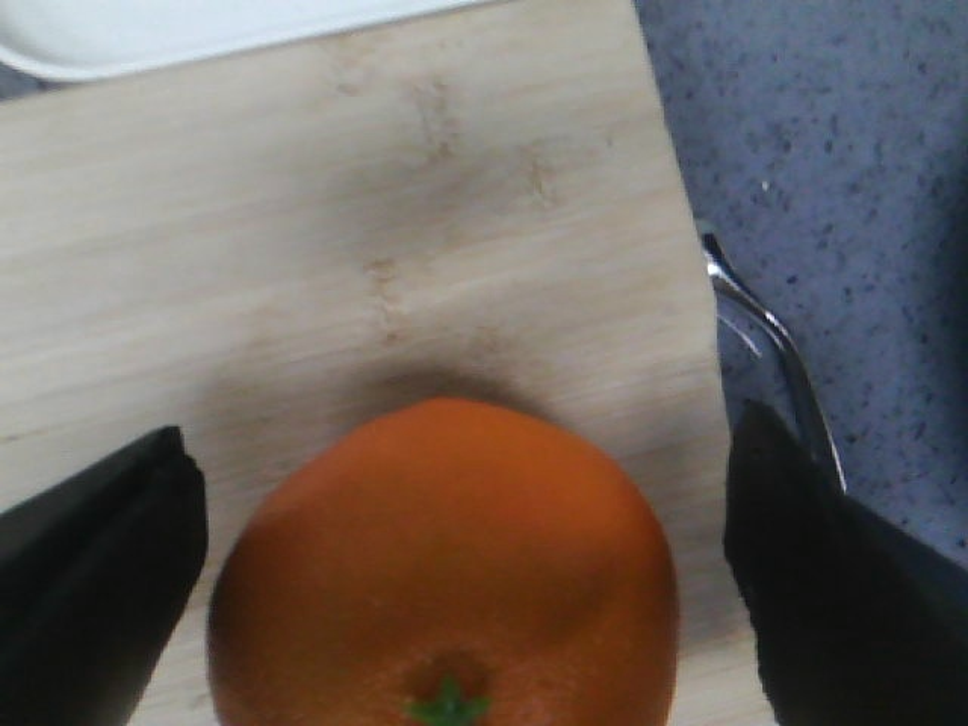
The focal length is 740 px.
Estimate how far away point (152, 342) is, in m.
0.155
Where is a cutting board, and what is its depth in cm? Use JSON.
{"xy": [269, 248], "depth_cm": 15.9}
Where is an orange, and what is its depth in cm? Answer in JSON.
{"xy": [462, 567], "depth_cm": 10.0}
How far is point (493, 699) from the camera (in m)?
0.095
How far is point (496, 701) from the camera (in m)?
0.095
